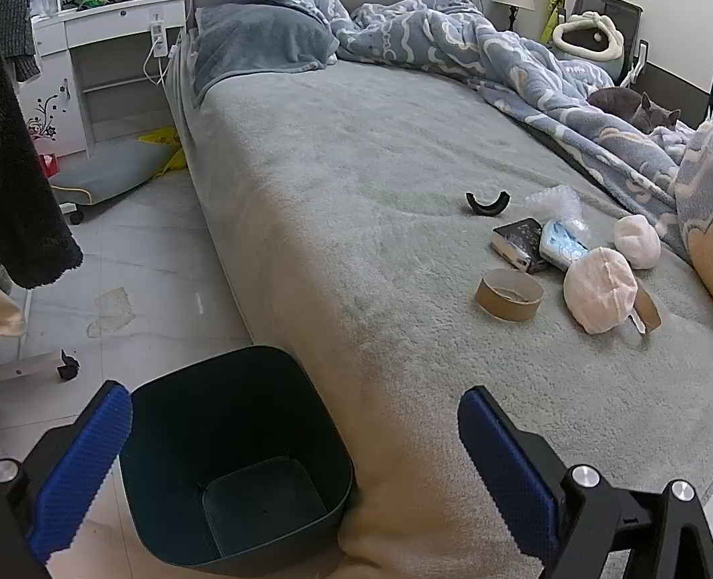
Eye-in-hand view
the surface at x=569, y=19 vs the bin at x=229, y=450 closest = bin at x=229, y=450
Euclidean distance the surface at x=74, y=179 to the surface at x=569, y=227 (centimeters) = 138.7
real distance the surface at x=372, y=59 to the surface at x=380, y=477 (centimeters) = 114.1
